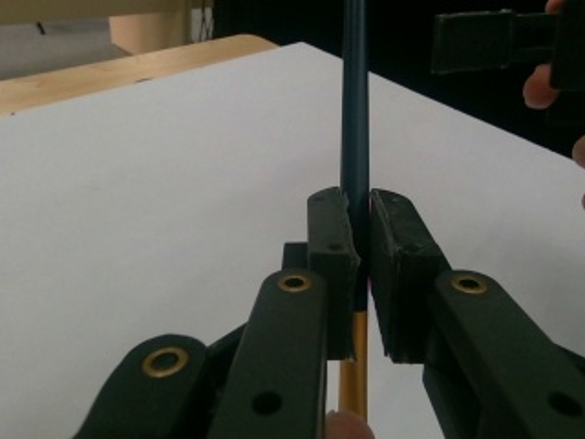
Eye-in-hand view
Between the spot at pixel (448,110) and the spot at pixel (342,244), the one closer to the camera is the spot at pixel (342,244).
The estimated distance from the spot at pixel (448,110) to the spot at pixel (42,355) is 19 in.
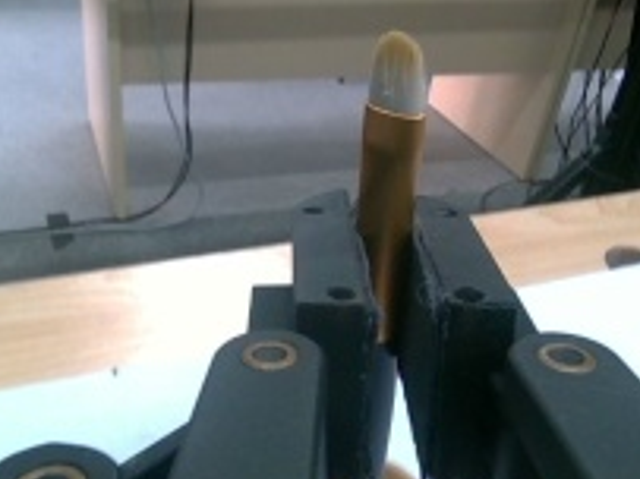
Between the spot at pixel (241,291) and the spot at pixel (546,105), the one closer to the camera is the spot at pixel (241,291).
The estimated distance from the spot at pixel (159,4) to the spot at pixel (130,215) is 21 in.
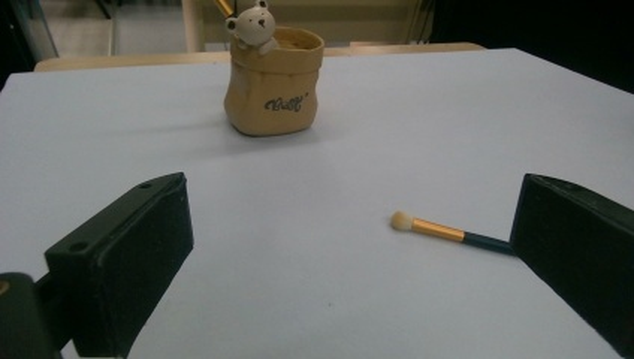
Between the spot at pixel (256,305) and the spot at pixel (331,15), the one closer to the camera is the spot at pixel (256,305).
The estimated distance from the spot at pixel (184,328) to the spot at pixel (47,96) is 11 in.
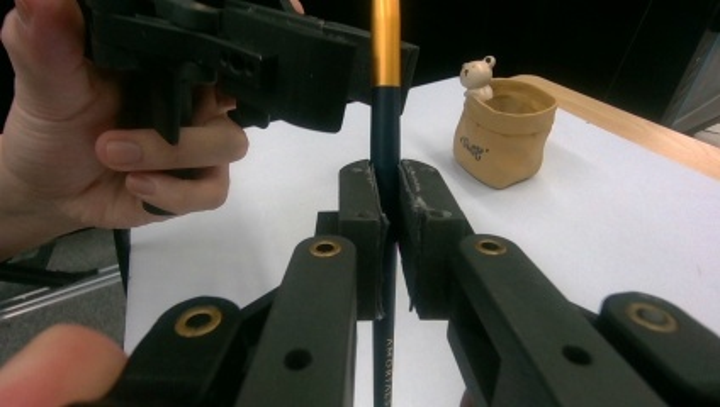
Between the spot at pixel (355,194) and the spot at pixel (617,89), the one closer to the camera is the spot at pixel (355,194).
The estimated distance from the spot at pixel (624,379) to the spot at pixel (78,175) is 9 in.
